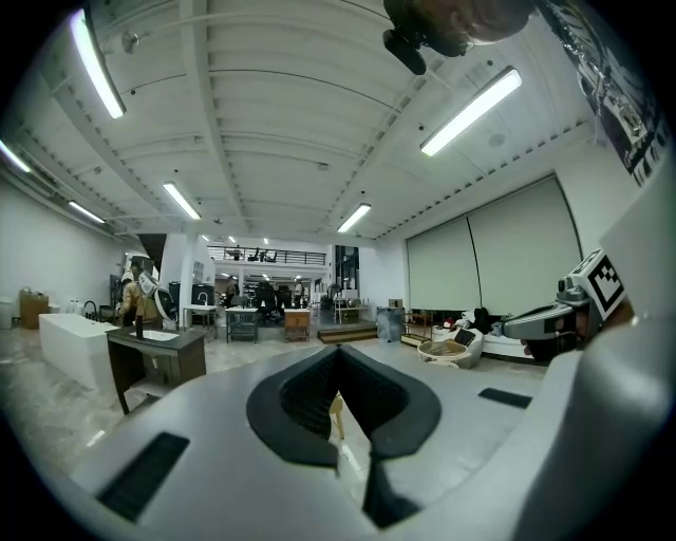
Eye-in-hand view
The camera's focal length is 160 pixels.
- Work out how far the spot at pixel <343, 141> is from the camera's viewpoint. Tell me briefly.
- Somewhere near 5 feet.
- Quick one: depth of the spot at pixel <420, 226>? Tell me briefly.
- That's 11 feet.
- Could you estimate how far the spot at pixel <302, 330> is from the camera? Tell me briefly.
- Approximately 13 feet.
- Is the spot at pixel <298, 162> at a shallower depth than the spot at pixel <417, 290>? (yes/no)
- yes
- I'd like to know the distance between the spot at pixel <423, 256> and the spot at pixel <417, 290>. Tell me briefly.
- Somewhere around 3 feet.
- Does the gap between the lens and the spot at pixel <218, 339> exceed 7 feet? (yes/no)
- yes
